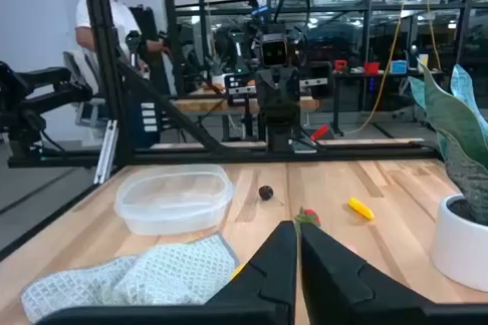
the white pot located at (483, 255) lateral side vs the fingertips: right
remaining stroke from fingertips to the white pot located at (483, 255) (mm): 187
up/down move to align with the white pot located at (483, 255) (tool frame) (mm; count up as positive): -132
